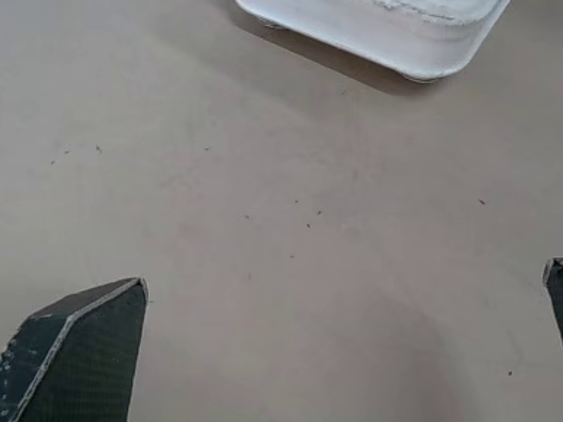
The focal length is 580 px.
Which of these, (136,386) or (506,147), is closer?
(136,386)

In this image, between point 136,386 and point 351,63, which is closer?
point 136,386

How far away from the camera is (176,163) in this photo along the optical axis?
0.156 meters

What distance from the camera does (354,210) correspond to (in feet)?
0.500

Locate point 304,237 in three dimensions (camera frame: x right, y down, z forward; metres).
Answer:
(0.006, 0.007, 0.144)

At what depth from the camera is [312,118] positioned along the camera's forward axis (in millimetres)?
174

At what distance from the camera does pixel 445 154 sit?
0.560 feet

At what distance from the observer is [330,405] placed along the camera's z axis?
0.379ft

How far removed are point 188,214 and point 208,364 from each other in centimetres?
4.2

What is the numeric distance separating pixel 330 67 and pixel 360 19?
0.020 m

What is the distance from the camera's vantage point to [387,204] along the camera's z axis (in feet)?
0.509

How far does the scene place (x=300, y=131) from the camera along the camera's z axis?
0.170 m

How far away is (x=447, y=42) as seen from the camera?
6.65 inches

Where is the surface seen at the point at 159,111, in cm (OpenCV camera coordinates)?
(-3.5, -2.8, 16.8)

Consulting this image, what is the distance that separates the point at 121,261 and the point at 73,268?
0.035 feet

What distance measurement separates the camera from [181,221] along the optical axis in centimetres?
14.3

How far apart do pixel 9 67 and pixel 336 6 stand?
0.098 metres

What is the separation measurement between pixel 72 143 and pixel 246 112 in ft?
0.163

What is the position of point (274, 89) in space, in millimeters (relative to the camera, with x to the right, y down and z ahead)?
(-2, -37, 180)

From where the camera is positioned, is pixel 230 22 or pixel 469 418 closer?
pixel 469 418

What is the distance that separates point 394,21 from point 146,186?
0.086 metres
